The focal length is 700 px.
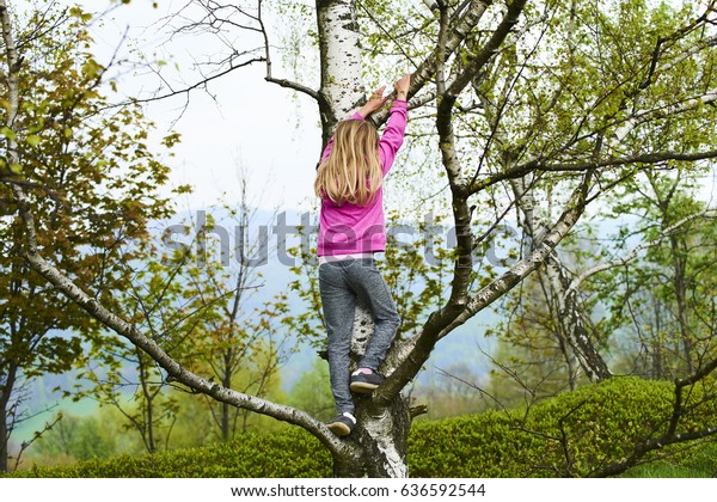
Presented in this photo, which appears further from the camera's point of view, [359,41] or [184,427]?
[184,427]

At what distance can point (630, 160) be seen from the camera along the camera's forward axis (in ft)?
11.7

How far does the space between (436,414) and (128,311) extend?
687 inches

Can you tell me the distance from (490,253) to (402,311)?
4.74 feet

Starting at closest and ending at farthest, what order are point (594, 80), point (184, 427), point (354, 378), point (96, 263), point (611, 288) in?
point (354, 378) → point (594, 80) → point (96, 263) → point (611, 288) → point (184, 427)

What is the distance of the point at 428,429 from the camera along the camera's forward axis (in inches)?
304

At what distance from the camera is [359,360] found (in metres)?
4.25

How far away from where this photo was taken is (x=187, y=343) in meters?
9.38

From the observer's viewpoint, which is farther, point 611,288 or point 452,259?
point 611,288

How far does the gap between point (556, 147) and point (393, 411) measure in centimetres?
181

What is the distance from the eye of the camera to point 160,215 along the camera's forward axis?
28.6ft

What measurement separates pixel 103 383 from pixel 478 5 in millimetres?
7168

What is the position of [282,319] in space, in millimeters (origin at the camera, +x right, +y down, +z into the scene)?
(-1033, 935, 9508)

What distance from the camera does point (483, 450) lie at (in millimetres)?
7262

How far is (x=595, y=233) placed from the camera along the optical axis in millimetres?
13086

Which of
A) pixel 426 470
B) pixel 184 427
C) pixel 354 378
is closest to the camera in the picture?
pixel 354 378

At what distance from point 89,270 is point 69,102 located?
5993 millimetres

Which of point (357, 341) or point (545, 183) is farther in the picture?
point (545, 183)

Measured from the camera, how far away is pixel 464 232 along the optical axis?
11.0 ft

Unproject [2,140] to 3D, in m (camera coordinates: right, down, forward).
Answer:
(-1.55, -0.48, 3.05)

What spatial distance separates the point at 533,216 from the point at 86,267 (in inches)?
212

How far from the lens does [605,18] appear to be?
28.6ft

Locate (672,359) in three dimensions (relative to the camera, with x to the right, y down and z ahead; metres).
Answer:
(7.87, 2.71, 17.53)
